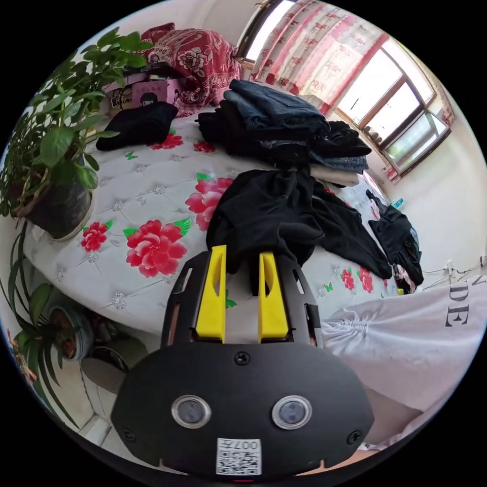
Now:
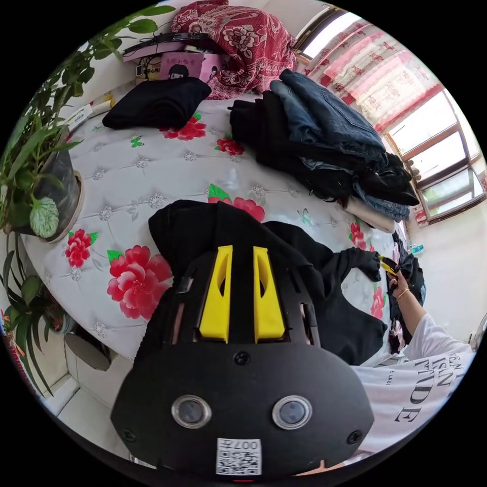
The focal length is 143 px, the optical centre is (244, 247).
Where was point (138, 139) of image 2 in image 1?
[131, 153]
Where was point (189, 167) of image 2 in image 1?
[178, 165]
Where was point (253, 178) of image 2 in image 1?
[227, 164]
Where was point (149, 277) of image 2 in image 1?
[163, 241]
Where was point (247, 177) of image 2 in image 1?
[223, 164]
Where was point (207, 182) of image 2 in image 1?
[194, 172]
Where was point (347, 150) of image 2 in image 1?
[291, 125]
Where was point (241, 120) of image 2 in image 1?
[208, 124]
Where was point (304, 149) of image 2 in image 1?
[259, 134]
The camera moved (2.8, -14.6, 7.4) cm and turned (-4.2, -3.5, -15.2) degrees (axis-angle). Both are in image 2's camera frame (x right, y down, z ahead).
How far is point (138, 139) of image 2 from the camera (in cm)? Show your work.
In image 1: (131, 153)
Lens distortion: too large to triangulate
Estimated depth ≈ 28.3 cm
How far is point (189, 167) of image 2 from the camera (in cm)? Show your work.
In image 1: (178, 165)
Lens distortion: too large to triangulate
Estimated depth ≈ 32.4 cm
